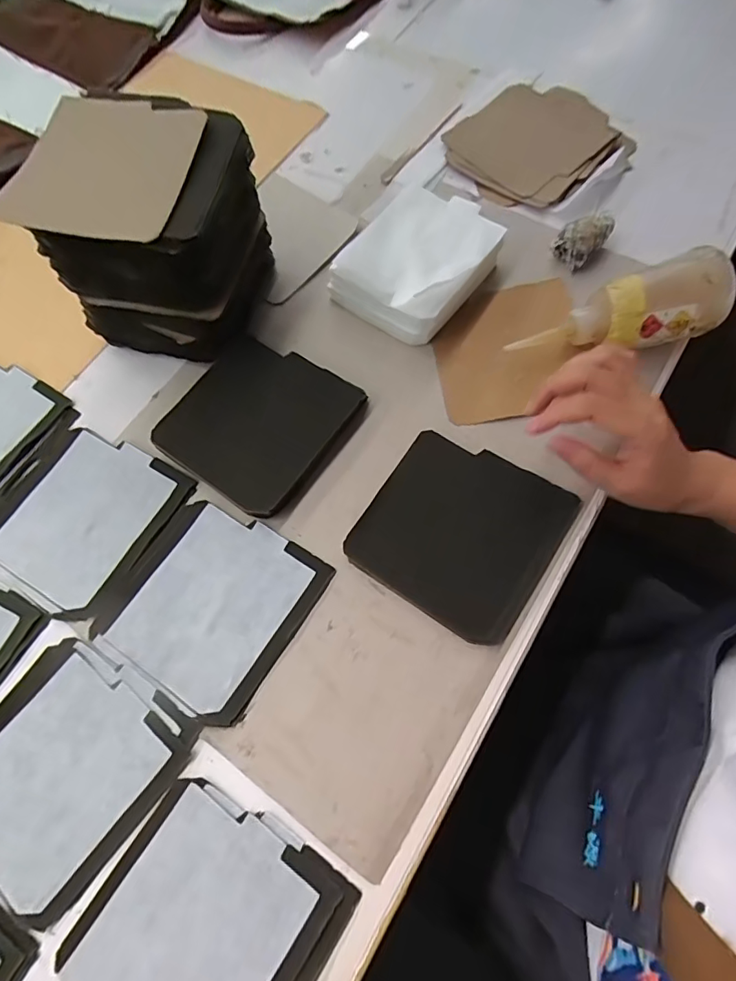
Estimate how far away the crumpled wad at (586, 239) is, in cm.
45.1
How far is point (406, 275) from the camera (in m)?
0.414
